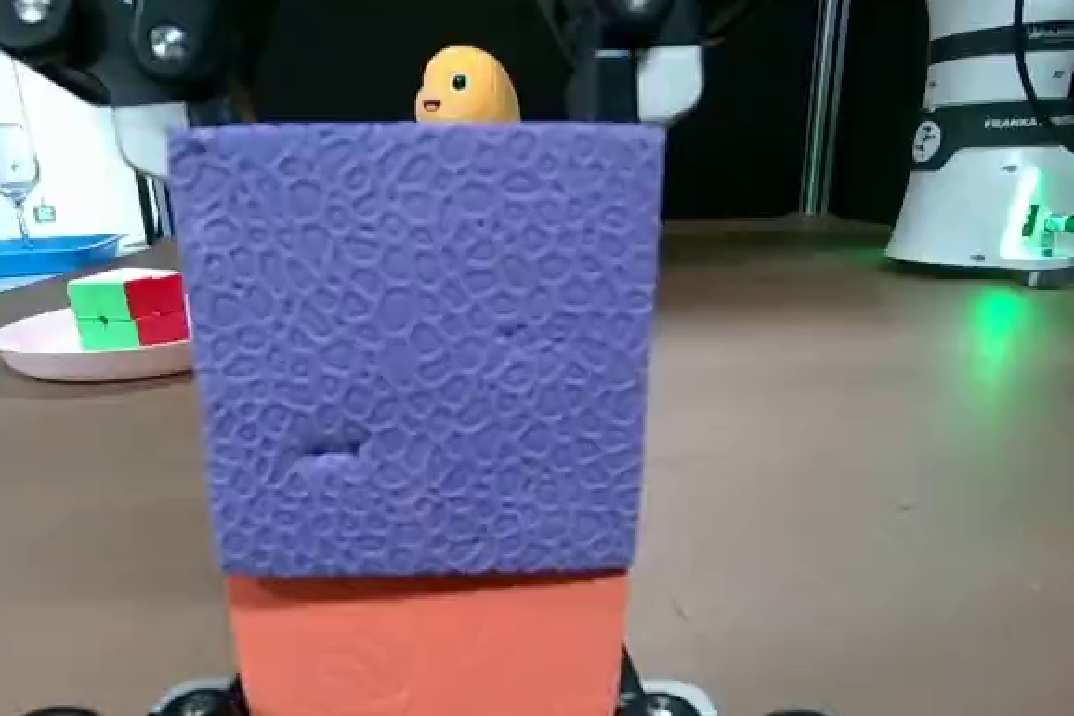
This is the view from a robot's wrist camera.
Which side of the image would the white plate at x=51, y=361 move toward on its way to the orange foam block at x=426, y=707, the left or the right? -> right
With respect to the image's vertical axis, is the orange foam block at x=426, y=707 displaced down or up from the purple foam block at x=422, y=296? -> down
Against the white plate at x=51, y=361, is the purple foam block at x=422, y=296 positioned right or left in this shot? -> right
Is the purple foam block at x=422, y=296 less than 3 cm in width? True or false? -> false
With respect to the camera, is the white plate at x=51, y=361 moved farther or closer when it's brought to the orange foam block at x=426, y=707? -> closer
